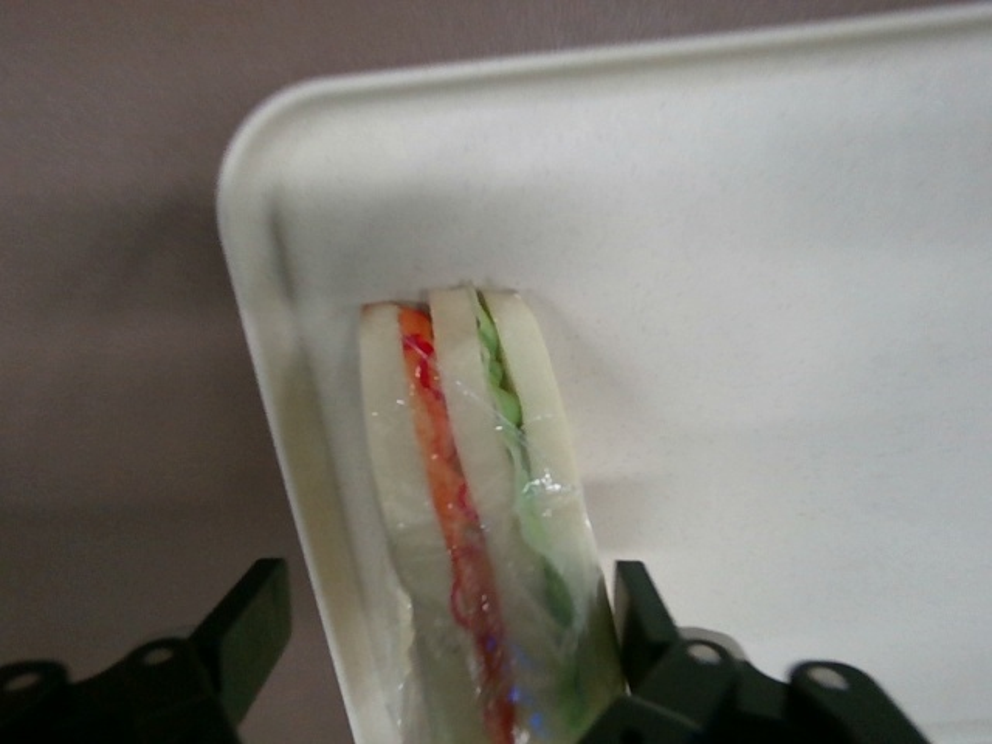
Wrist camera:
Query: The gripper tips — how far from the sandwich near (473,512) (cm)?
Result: 3.7
